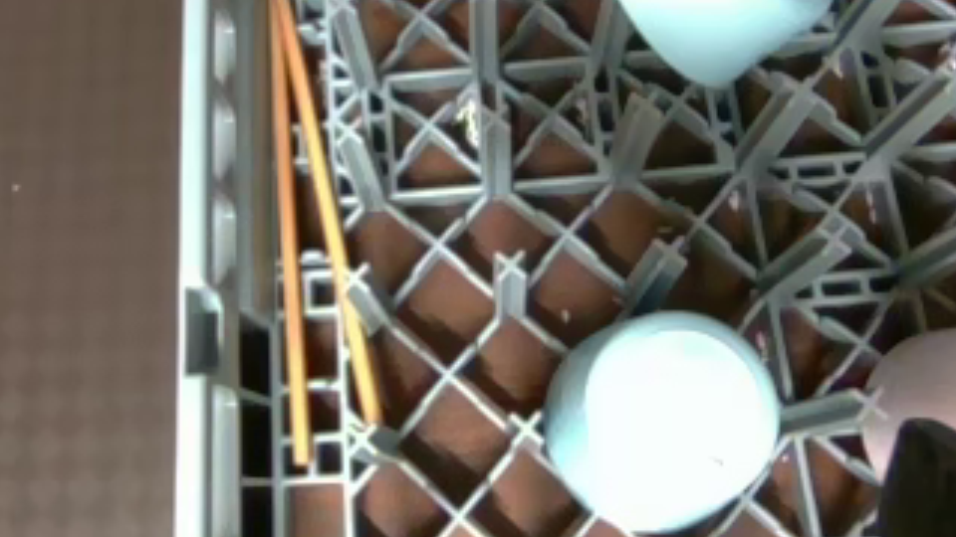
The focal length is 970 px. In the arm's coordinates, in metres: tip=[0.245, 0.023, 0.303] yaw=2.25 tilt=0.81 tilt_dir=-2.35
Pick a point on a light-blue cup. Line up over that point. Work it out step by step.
Light-blue cup: at (658, 410)
Going straight down, the gripper lands at: (482, 528)
Gap right in the picture ≈ 0.056 m
Gap up in the picture ≈ 0.033 m
Picture right, in the arm's axes = (cos(yaw), sin(yaw)) = (cos(2.25), sin(2.25)) = (-0.628, 0.778)
Picture up, in the arm's axes = (-sin(yaw), cos(yaw)) = (-0.778, -0.628)
Move = gap right × picture right + gap up × picture up = 0.056 × (-0.628, 0.778) + 0.033 × (-0.778, -0.628) = (-0.061, 0.023) m
Goal = tip + move = (0.245, 0.023) + (-0.061, 0.023) = (0.184, 0.046) m
Length of the move = √((-0.061)² + 0.023²) = 0.065 m
Lined up before the move (within 0.02 m)? 0.065 ≥ 0.02, so no
